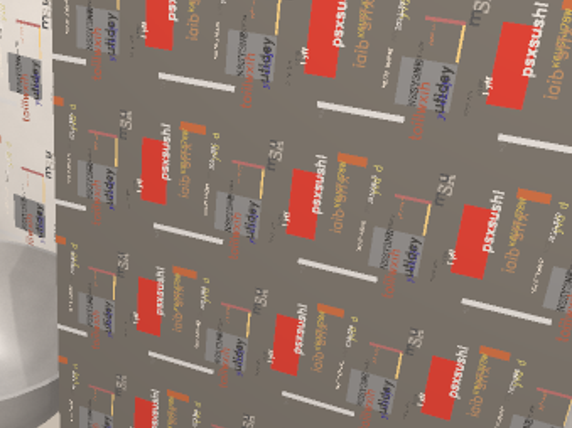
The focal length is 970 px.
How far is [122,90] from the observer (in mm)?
354

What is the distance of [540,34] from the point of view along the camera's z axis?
0.301 m

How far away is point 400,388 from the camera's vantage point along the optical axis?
0.361 m

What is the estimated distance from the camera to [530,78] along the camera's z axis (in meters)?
0.306

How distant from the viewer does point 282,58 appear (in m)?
0.330

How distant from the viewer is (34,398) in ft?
1.450
